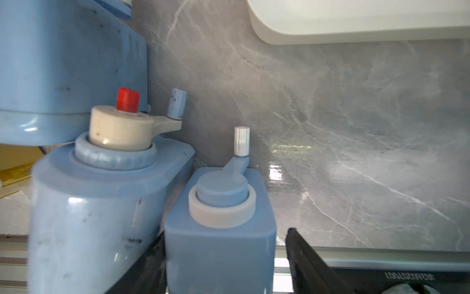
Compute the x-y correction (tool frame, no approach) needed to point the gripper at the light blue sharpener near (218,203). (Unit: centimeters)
1 centimetre left / 3 centimetres up
